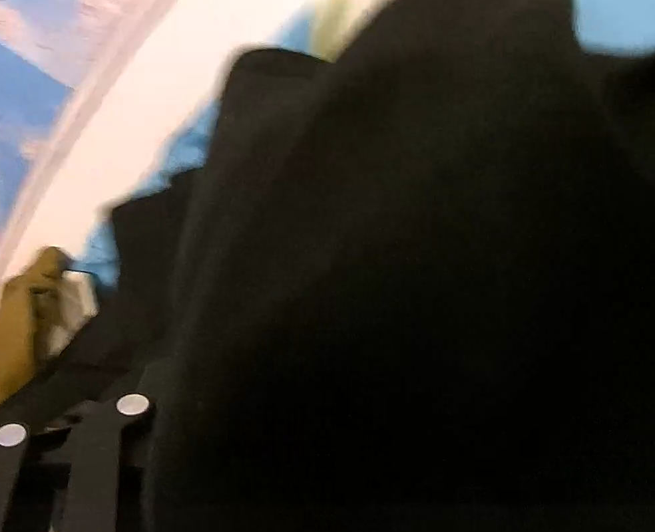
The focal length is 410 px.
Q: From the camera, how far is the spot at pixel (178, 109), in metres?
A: Roughly 0.358 m
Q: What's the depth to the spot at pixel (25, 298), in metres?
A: Roughly 0.360 m
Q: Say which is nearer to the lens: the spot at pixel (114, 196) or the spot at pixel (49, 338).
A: The spot at pixel (49, 338)
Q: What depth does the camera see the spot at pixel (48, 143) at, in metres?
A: Roughly 0.352 m
